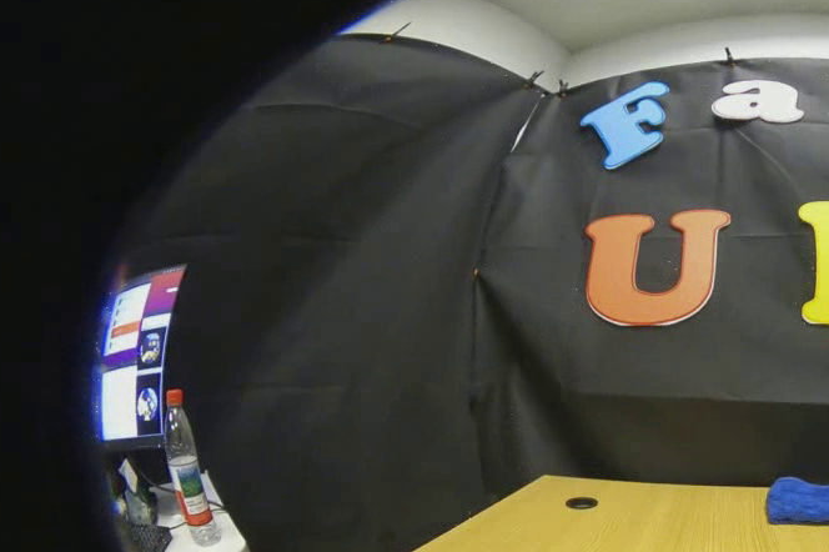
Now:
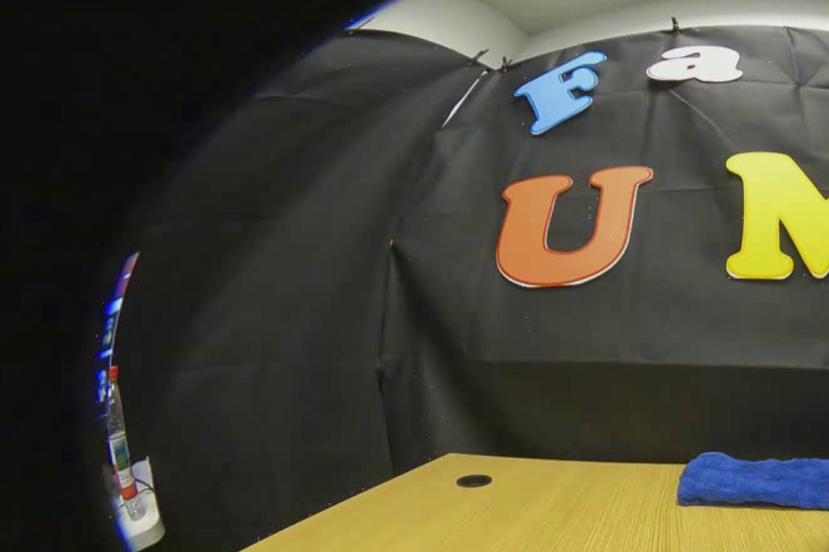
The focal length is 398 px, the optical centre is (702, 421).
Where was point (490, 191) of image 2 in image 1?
[571, 226]
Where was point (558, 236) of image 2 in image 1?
[646, 277]
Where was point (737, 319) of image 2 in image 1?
[812, 360]
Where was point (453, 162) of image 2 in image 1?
[529, 193]
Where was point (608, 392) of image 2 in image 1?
[698, 424]
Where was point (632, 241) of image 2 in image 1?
[716, 286]
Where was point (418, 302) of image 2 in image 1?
[507, 333]
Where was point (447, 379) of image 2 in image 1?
[539, 406]
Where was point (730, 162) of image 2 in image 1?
[802, 211]
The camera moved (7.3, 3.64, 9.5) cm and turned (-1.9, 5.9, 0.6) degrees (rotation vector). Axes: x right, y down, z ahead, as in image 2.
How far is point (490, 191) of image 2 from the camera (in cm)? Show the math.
In image 1: (571, 226)
Lens distortion: too large to triangulate
Depth ≈ 61.5 cm
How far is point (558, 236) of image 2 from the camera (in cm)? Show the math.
In image 1: (646, 277)
Lens distortion: too large to triangulate
Depth ≈ 63.0 cm
